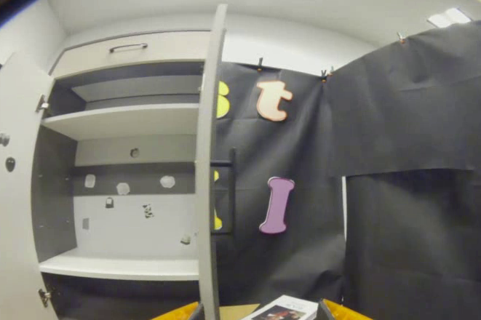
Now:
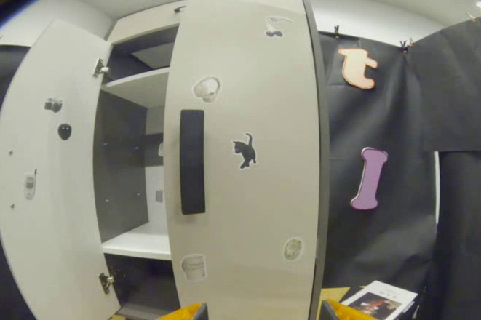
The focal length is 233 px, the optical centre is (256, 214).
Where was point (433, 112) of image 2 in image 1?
[341, 139]
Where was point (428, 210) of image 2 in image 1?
[337, 230]
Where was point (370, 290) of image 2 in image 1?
[277, 303]
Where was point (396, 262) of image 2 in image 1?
[309, 278]
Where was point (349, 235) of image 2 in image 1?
[259, 257]
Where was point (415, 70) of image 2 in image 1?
[330, 99]
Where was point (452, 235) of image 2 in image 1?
[360, 251]
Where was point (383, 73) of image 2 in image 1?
[296, 105]
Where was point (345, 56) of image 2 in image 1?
[262, 89]
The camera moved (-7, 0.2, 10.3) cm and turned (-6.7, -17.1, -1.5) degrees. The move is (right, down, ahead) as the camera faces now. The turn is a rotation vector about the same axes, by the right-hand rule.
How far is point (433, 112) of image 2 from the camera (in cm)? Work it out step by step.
Match in image 1: (341, 139)
Lens distortion: too large to triangulate
Depth ~ 70.3 cm
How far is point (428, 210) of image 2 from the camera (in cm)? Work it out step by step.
Match in image 1: (337, 230)
Lens distortion: too large to triangulate
Depth ~ 88.6 cm
